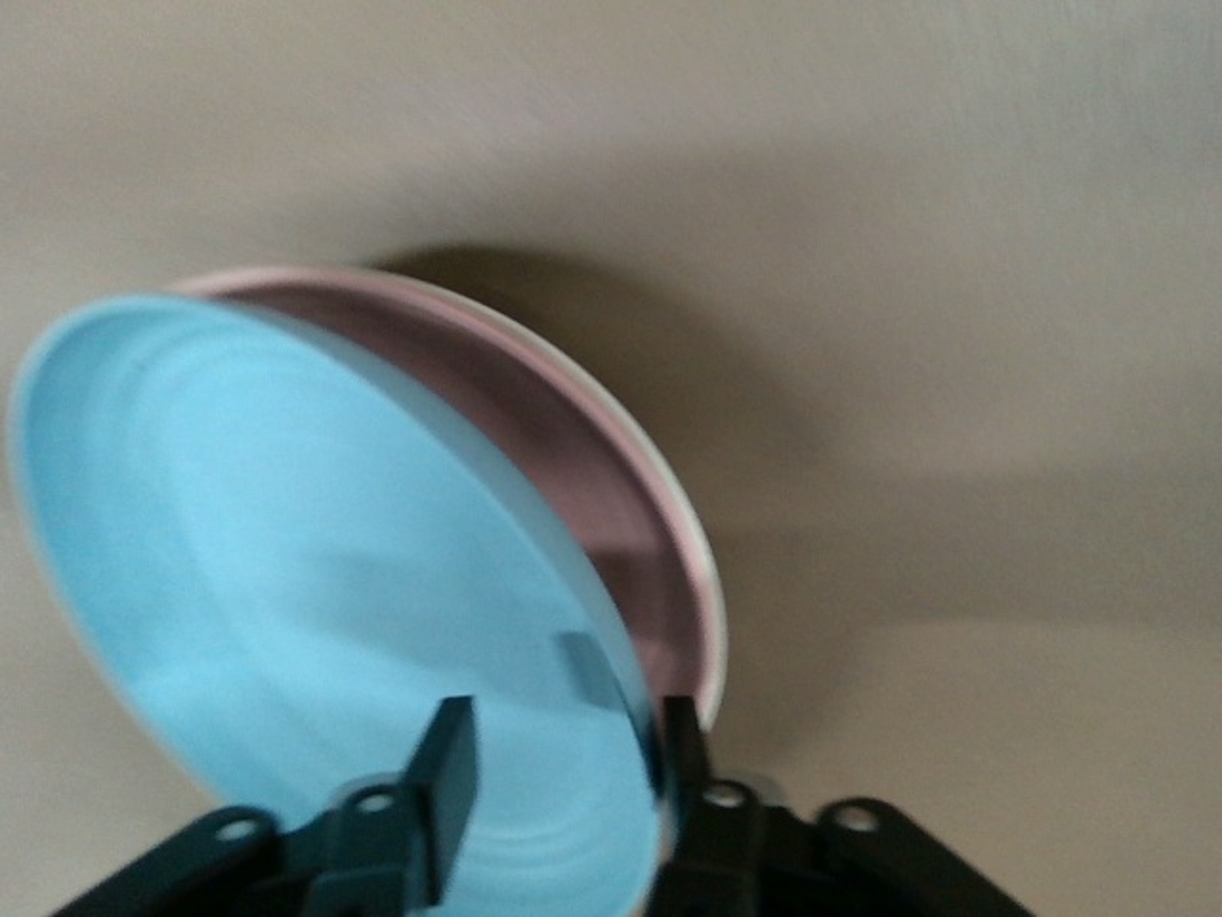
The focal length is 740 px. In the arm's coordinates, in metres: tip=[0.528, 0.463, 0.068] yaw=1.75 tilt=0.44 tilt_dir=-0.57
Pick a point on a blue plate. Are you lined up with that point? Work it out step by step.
Blue plate: pixel (294, 554)
Spot straight below the gripper: (587, 688)
Error right in the image ≈ -0.082 m
Error up in the image ≈ 0.021 m
Image right, in the arm's axes = (cos(yaw), sin(yaw)) = (cos(1.75), sin(1.75)) = (-0.178, 0.984)
Image up, in the arm's axes = (-sin(yaw), cos(yaw)) = (-0.984, -0.178)
Move = error right × image right + error up × image up = -0.082 × (-0.178, 0.984) + 0.021 × (-0.984, -0.178) = (-0.006, -0.084) m
Target = tip + move = (0.528, 0.463) + (-0.006, -0.084) = (0.522, 0.379) m
Length of the move = √((-0.006)² + (-0.084)²) = 0.084 m
Lined up (within 0.02 m)? 0.084 ≥ 0.02, so no
